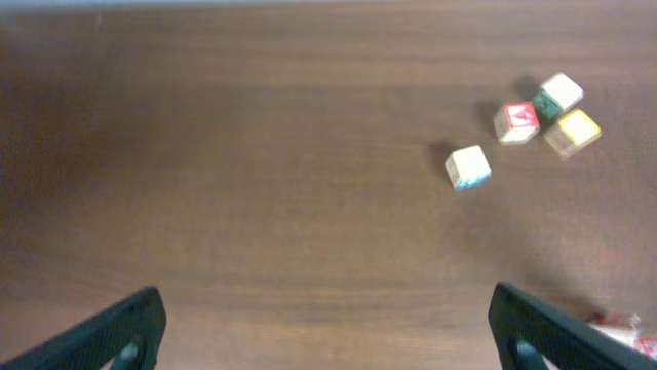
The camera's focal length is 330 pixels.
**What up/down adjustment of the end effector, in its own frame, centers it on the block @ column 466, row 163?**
The up/down offset of the block @ column 466, row 163 from the tool axis, in the gripper frame, is 2.2 inches down.

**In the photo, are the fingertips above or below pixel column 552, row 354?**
In the photo, the fingertips are above pixel column 552, row 354.

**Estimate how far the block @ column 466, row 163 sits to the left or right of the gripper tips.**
Roughly 5.4 inches to the right for the block @ column 466, row 163.

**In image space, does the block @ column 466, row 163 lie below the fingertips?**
No.

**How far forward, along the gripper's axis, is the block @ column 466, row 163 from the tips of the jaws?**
9.5 inches along the approach axis.

